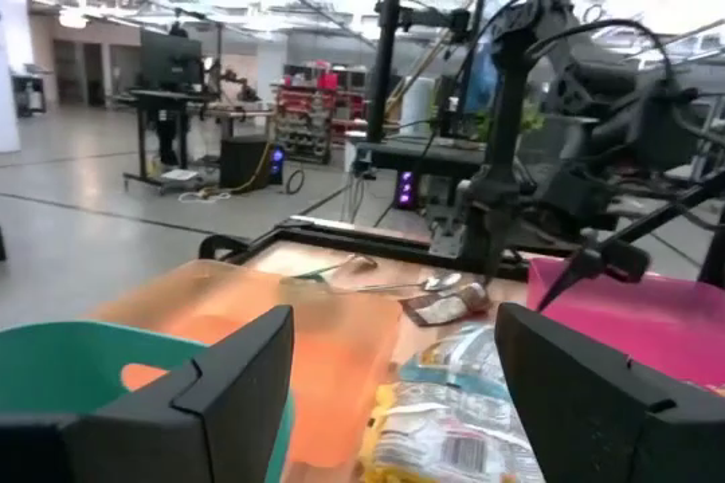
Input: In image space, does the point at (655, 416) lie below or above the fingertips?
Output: Below.
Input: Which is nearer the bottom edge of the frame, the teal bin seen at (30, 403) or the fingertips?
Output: The teal bin seen at (30, 403).
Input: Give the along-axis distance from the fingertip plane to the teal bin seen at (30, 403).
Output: 10.7 centimetres.
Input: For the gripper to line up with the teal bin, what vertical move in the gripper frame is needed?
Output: 11.7 centimetres down.
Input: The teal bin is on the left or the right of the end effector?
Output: Left.
